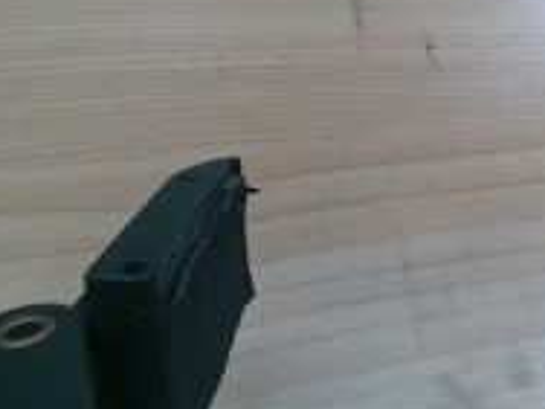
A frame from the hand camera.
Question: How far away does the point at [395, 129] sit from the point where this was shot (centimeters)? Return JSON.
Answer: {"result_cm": 17.7}

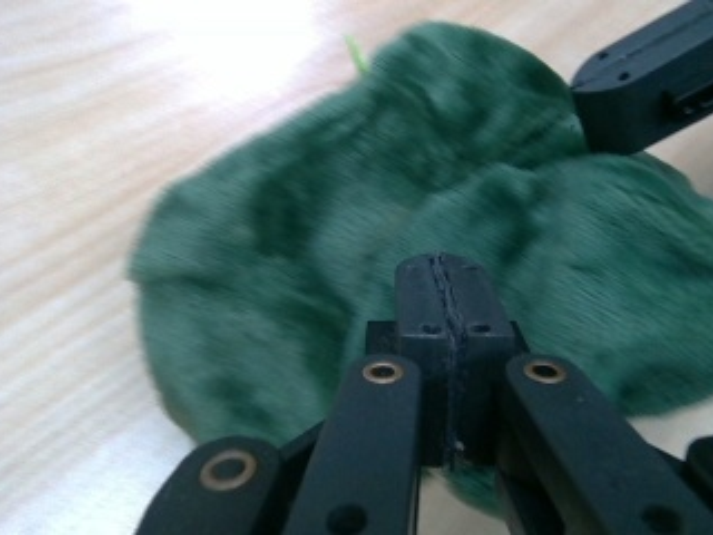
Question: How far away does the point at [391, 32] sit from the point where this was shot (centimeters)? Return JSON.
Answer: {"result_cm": 26.1}

